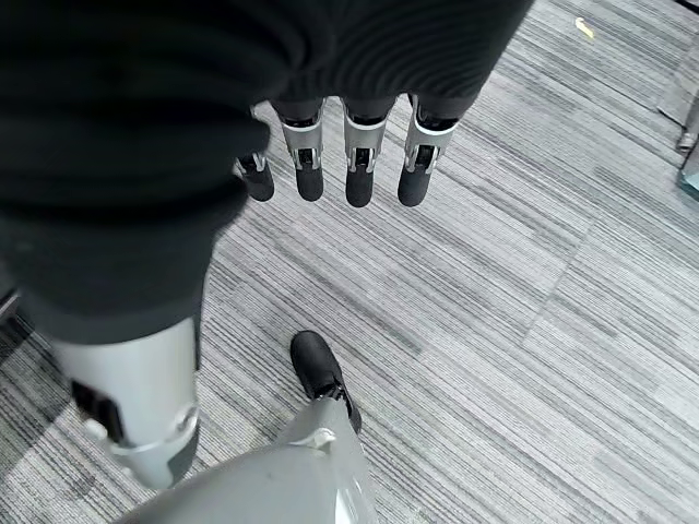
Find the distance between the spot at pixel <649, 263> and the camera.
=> 618 millimetres
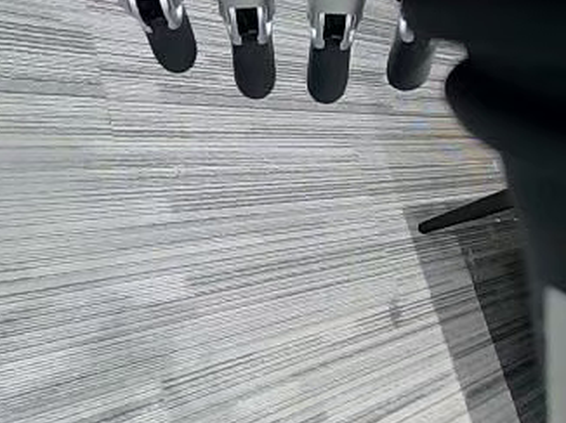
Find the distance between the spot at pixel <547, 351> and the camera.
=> 83 millimetres
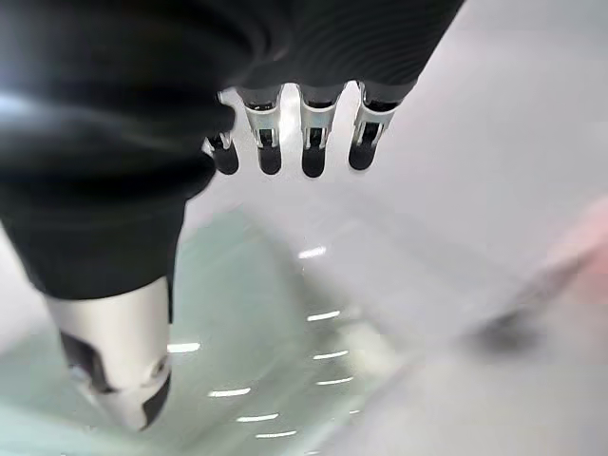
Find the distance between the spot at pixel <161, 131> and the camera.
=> 61 millimetres
